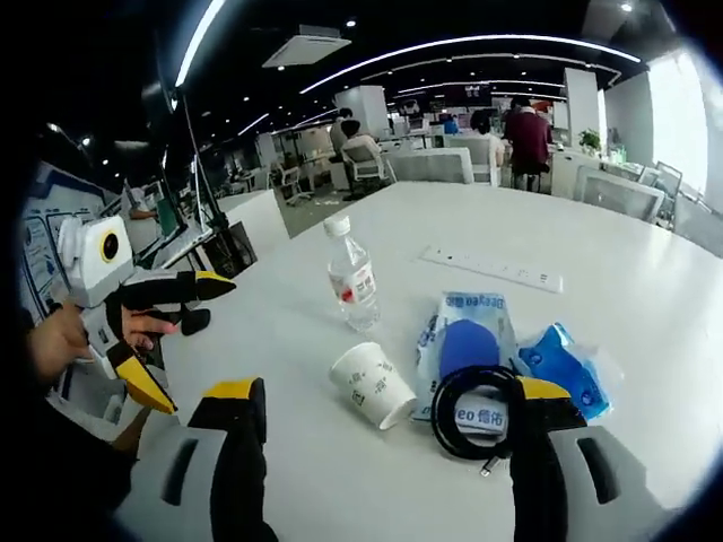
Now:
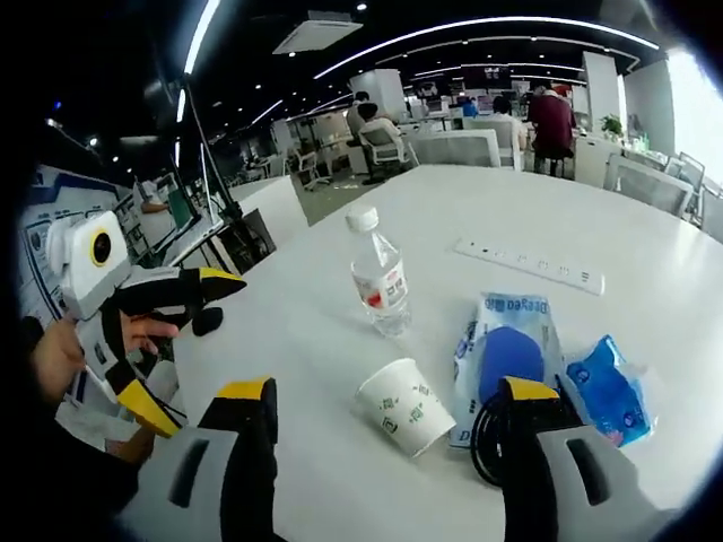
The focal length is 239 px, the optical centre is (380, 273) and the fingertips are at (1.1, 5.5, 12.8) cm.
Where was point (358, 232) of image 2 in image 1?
[333, 236]
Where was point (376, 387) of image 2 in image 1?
[346, 365]
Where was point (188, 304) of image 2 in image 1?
[183, 302]
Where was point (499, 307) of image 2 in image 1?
[459, 304]
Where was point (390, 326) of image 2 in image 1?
[361, 322]
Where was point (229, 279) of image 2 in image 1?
[222, 281]
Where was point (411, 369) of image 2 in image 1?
[377, 351]
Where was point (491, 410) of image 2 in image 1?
[449, 387]
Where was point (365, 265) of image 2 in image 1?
[339, 265]
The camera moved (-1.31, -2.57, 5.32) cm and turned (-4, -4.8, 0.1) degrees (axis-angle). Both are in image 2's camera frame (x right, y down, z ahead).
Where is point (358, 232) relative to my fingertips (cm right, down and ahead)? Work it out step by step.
In image 1: (333, 236)
Lens distortion: small
Without the rotation = (333, 236) rotated by (4, 4.8, -0.1) degrees = (353, 219)
Shift in y = 219 - 232 = -13 px
Pixels from centre = 219 - 273 = -54 px
Depth = (focal length * move down - pixels from centre * move ahead) / shift = (239 * (-2.57) - (-54) * 5.32) / (-13) = (-614.23 - (-287.28)) / (-13) = -326.95 / (-13) = 25.1 cm
Right of the camera ≈ -2.3 cm
Down from the camera ≈ -4.5 cm
From the fingertips = (right, down, depth) - fingertips = (-2.3, -4.5, 25.1) - (1.1, 5.5, 12.8) = (-3.4, -10.0, 12.3) cm
Would closing now pinch that exact spot? no
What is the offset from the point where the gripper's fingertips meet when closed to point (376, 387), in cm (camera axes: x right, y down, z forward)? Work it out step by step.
In image 1: (346, 365)
Lens distortion: too large to triangulate
Depth by eye ≈ 22.0 cm
Right of the camera ≈ -0.4 cm
Down from the camera ≈ 11.4 cm
From the fingertips = (right, down, depth) - fingertips = (-0.4, 11.4, 22.0) - (1.1, 5.5, 12.8) = (-1.5, 5.9, 9.2) cm
Would closing now pinch that exact spot? no
